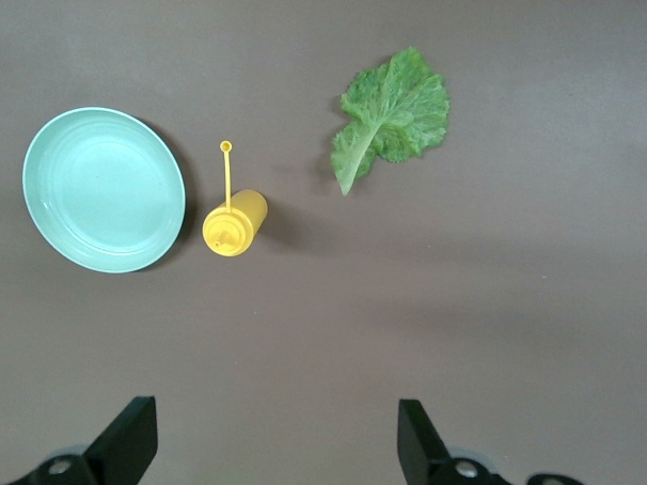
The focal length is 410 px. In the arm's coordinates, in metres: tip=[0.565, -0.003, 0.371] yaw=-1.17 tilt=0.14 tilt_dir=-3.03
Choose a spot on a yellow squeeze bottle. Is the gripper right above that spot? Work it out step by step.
Yellow squeeze bottle: pixel (231, 227)
Spot straight below the gripper: (308, 233)
Error right in the image ≈ -0.064 m
Error up in the image ≈ 0.035 m
Image right, in the arm's axes = (cos(yaw), sin(yaw)) = (cos(-1.17), sin(-1.17)) = (0.390, -0.921)
Image up, in the arm's axes = (-sin(yaw), cos(yaw)) = (0.921, 0.390)
Move = error right × image right + error up × image up = -0.064 × (0.390, -0.921) + 0.035 × (0.921, 0.390) = (0.007, 0.073) m
Goal = tip + move = (0.565, -0.003) + (0.007, 0.073) = (0.572, 0.070) m
Distance to move = √(0.007² + 0.073²) = 0.073 m
Lined up (within 0.02 m)? 0.073 ≥ 0.02, so no
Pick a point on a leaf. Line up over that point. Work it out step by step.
Leaf: pixel (396, 102)
Spot straight below the gripper: (308, 233)
Error right in the image ≈ 0.101 m
Error up in the image ≈ 0.155 m
Image right, in the arm's axes = (cos(yaw), sin(yaw)) = (cos(-1.17), sin(-1.17)) = (0.390, -0.921)
Image up, in the arm's axes = (-sin(yaw), cos(yaw)) = (0.921, 0.390)
Move = error right × image right + error up × image up = 0.101 × (0.390, -0.921) + 0.155 × (0.921, 0.390) = (0.182, -0.033) m
Goal = tip + move = (0.565, -0.003) + (0.182, -0.033) = (0.747, -0.036) m
Distance to move = √(0.182² + (-0.033)²) = 0.185 m
Lined up to begin with (within 0.02 m)? 0.185 ≥ 0.02, so no
